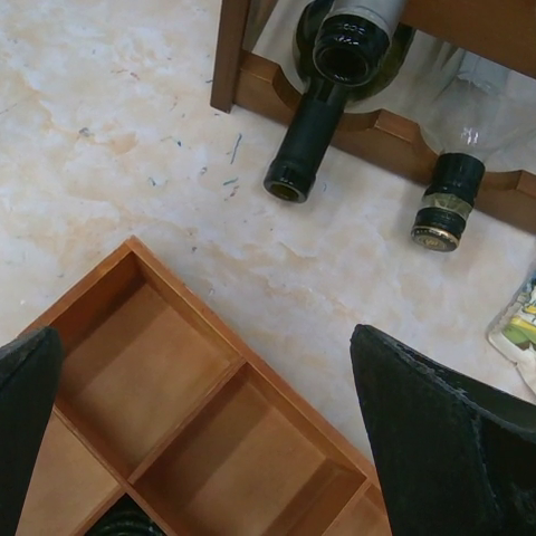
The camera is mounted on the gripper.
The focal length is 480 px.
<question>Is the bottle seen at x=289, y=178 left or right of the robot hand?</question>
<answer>right</answer>
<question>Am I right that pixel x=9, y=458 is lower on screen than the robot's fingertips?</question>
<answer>yes</answer>
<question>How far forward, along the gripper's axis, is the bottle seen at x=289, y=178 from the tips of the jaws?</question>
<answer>14.7 cm</answer>
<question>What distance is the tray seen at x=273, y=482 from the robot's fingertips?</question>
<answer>16.0 cm</answer>
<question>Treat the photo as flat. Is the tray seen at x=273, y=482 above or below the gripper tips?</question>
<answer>below</answer>
